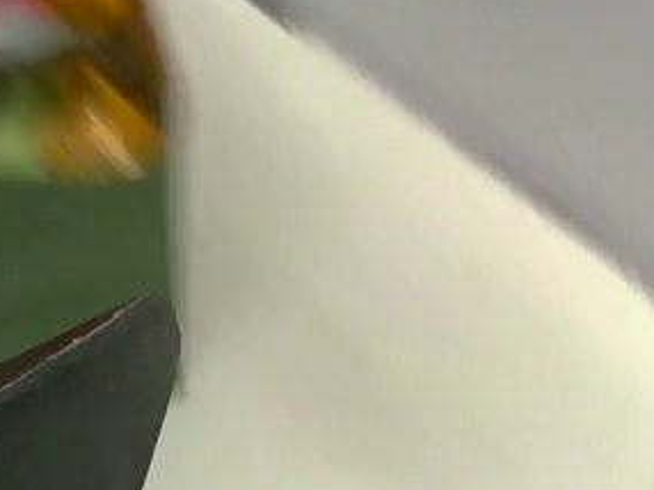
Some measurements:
camera range to point (21, 216) (centimetres) = 34.1
estimated 3D distance, point (604, 465) to point (168, 85) (centimetres) = 33.3
point (58, 294) to point (636, 246) dist (centimetres) = 35.8
range to point (604, 465) (centimetres) = 50.4
depth at point (168, 85) (centimetres) = 33.4
farther item, point (24, 484) vs point (636, 246) = point (636, 246)
point (245, 220) distance to camera (centimetres) = 56.9
measured distance point (245, 220) to point (24, 484) (centimetres) = 46.5
